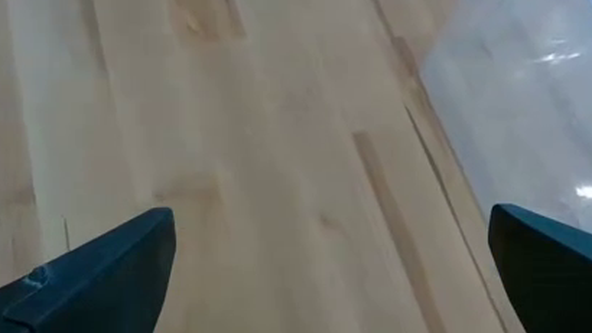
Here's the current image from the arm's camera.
* **the spot at <59, 212> z-depth:** 23.4 centimetres
* **the spot at <227, 175> camera distance:** 26.1 centimetres
* **the spot at <481, 185> distance to camera:** 29.7 centimetres
* **the spot at <302, 191> camera distance:** 26.7 centimetres
* **the spot at <302, 191>–the spot at <25, 98> distance:** 15.8 centimetres
